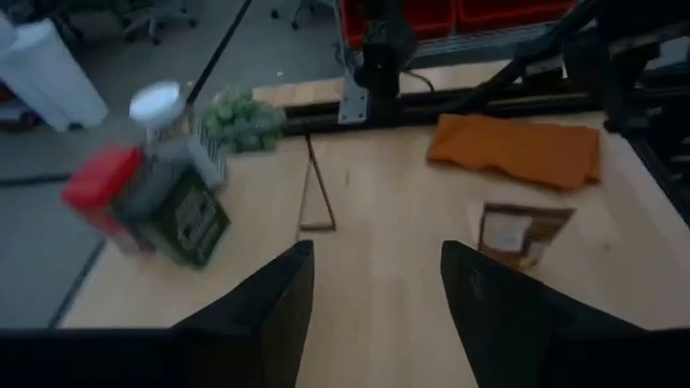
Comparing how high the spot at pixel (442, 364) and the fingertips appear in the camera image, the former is lower.
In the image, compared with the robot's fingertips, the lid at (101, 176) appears higher.
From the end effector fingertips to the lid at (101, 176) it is 27.1 cm.
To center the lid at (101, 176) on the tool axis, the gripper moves 20.9 cm to the left and 2.4 cm down.
